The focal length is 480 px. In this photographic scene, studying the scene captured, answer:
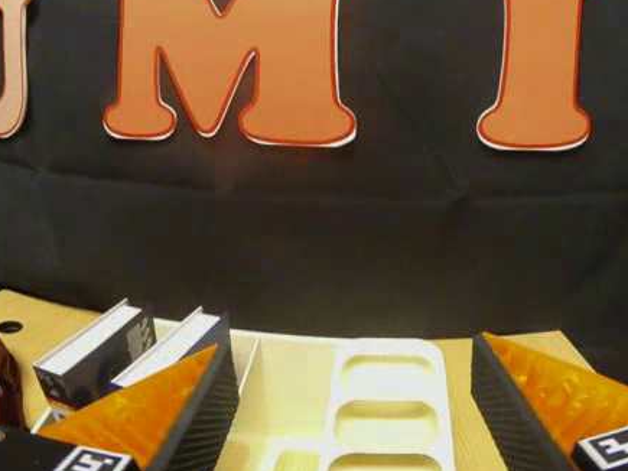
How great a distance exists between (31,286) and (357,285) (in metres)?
0.646

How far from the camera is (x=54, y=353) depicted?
310 mm

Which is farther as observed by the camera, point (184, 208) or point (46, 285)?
point (46, 285)

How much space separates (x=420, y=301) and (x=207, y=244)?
1.117 feet

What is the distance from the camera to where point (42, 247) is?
74.7 cm

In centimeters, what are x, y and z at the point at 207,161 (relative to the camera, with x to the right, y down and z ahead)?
(-14.6, -11.1, 61.0)

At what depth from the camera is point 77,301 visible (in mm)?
803

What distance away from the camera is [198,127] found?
0.584m

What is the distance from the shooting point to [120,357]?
0.361 meters

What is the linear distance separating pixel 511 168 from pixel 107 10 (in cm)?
61.8

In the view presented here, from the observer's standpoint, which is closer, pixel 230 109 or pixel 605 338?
pixel 230 109

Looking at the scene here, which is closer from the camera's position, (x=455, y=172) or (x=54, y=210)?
(x=455, y=172)

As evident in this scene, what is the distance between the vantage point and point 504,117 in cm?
53.6

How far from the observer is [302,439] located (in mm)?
507

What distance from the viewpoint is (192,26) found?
0.523 metres

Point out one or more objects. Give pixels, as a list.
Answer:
- shelf [389,450]

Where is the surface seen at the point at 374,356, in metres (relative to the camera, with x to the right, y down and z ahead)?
(0.057, 0.135, 0.436)

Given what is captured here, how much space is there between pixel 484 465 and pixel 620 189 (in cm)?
46.6
